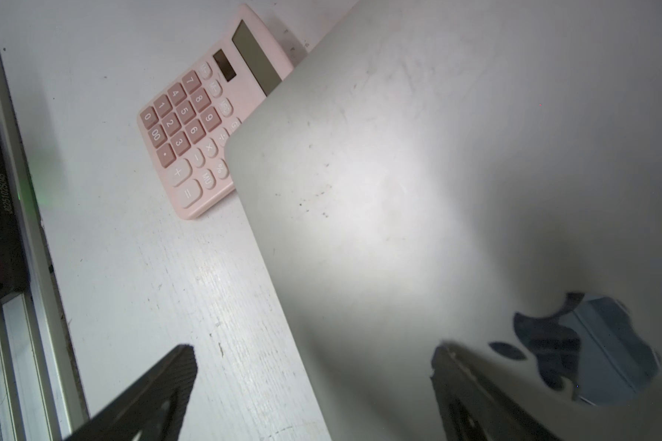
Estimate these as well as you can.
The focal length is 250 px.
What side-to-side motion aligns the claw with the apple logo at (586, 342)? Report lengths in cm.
8.5 cm to the right to line up with the apple logo at (586, 342).

